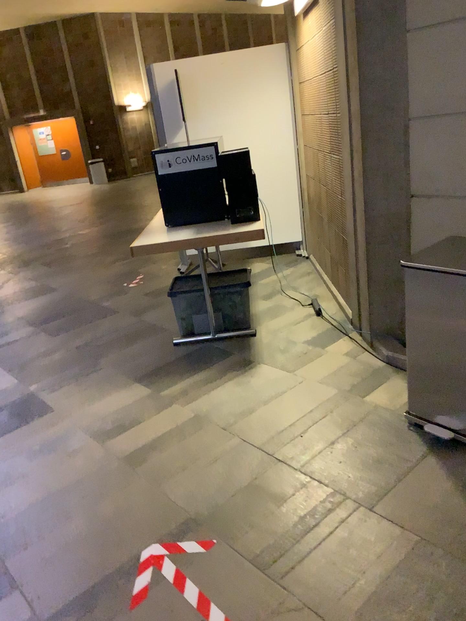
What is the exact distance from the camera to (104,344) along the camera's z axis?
3.70 metres

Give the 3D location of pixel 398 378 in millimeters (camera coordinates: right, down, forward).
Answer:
(868, 390, 2693)

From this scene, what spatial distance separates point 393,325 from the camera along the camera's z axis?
2.94 meters

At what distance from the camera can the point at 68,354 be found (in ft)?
11.9

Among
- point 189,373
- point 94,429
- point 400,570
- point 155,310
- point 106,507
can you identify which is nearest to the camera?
point 400,570

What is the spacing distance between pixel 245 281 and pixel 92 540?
208 cm

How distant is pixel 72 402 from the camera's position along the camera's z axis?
9.66 ft

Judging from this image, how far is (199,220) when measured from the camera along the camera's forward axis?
355cm

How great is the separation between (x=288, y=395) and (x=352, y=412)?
36 cm

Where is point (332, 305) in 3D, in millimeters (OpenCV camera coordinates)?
(741, 14, 3797)

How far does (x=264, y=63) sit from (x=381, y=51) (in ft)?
7.87

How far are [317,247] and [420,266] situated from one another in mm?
2459

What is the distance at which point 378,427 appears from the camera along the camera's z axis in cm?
233

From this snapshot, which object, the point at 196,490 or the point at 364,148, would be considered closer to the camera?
the point at 196,490

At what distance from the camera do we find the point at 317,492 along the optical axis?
6.53 feet

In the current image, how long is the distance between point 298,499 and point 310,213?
2.97 meters

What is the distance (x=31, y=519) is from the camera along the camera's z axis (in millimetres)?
2070

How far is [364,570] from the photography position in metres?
1.64

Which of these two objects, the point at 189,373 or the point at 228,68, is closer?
the point at 189,373

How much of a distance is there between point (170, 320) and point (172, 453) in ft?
5.66

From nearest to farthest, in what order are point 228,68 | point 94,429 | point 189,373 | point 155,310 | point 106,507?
point 106,507
point 94,429
point 189,373
point 155,310
point 228,68

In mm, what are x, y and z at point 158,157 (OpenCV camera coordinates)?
(-504, -993, 3506)

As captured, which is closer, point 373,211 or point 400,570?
point 400,570
